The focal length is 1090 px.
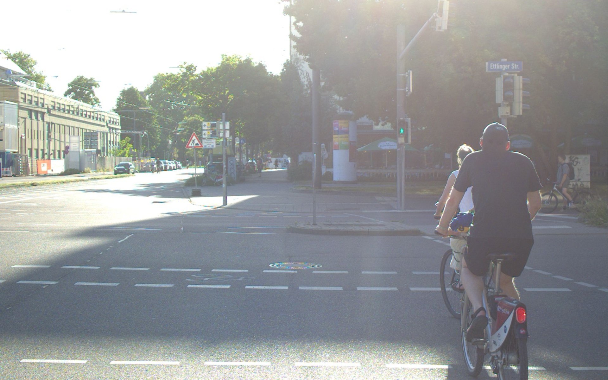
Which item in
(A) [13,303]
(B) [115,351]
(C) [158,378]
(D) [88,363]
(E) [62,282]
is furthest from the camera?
(E) [62,282]

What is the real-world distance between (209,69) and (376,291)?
205ft

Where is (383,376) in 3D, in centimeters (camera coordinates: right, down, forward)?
(60, 139, 797)

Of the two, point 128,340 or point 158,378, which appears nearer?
point 158,378

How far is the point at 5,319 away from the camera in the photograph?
1040cm

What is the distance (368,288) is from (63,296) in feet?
12.2

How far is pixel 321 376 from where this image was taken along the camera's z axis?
7924 mm

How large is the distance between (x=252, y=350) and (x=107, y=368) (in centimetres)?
137

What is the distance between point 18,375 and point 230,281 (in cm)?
625

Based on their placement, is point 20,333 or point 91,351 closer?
point 91,351

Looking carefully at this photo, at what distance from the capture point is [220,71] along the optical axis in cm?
7319

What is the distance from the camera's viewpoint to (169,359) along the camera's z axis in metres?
8.46

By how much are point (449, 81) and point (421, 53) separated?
163cm

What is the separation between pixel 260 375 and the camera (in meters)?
7.96

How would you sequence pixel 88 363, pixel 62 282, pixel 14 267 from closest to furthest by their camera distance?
pixel 88 363 < pixel 62 282 < pixel 14 267

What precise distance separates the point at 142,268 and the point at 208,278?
1403 millimetres

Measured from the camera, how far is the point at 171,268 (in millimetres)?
15227

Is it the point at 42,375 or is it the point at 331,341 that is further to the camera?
the point at 331,341

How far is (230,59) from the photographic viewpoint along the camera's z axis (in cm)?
7288

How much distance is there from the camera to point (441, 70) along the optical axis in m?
41.1

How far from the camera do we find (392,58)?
140 feet

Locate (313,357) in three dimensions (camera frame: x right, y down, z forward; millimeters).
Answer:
(94, 1355, 8646)

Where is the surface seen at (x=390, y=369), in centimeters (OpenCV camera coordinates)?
(68, 139, 829)
